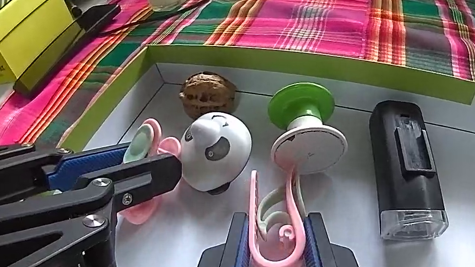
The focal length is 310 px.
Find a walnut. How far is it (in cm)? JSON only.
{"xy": [205, 92], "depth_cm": 16.1}
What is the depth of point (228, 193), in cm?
14.6
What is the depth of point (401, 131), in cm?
12.7
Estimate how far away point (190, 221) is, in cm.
13.9
